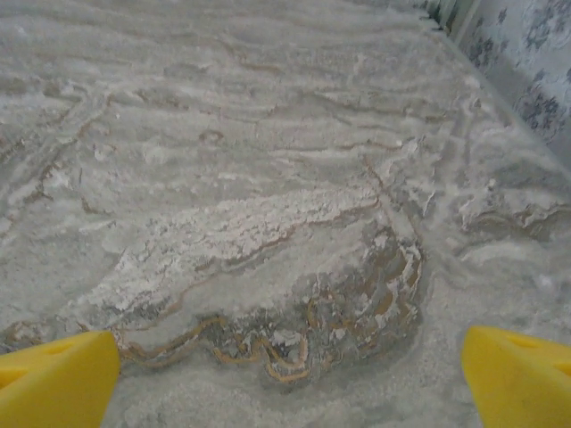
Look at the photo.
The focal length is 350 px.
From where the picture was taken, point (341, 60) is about 29.9 cm away.
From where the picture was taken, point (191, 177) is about 19.5 cm away.
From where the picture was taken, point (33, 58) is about 24.8 cm away.
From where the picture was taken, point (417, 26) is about 36.2 cm away.
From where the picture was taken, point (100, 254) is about 16.0 cm away.
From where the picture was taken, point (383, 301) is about 16.2 cm away.
